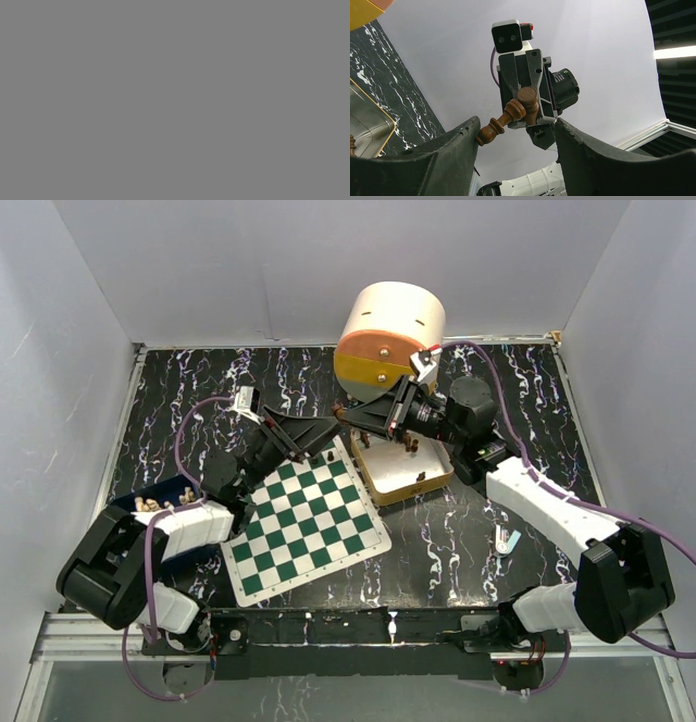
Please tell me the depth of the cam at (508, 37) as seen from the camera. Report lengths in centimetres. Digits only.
25.8

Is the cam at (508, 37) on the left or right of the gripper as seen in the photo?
left

